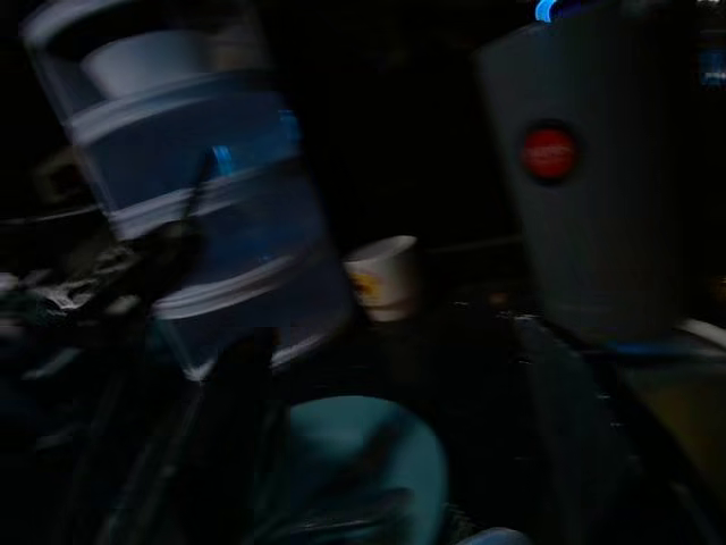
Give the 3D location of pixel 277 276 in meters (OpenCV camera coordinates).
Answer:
(-0.094, 0.017, 0.507)

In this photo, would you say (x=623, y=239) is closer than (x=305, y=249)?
Yes

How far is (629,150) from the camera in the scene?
30.8 cm

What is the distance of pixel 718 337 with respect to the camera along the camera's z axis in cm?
33.6

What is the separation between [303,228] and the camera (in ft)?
1.823

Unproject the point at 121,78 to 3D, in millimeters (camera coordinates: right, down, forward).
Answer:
(-252, -191, 479)

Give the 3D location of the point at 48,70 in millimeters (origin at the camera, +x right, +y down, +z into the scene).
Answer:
(-330, -199, 481)

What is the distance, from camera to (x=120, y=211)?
511mm

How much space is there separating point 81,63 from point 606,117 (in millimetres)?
516

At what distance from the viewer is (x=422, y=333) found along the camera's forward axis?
0.492 metres

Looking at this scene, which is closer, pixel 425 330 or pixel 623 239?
pixel 623 239

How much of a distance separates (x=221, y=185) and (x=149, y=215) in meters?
0.089

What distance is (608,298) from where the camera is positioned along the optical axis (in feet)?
1.147

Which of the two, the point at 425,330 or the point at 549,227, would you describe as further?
the point at 425,330

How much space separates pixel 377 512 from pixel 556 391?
0.220 meters

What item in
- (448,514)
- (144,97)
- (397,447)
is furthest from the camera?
(144,97)

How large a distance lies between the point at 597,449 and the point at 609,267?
1.008ft

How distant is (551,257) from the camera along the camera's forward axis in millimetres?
367

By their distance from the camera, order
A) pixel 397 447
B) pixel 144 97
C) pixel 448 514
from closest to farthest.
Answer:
pixel 448 514 < pixel 397 447 < pixel 144 97

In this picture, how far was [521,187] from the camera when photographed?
359 millimetres

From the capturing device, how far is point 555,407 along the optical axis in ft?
0.284

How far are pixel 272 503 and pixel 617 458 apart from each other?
28.7 cm
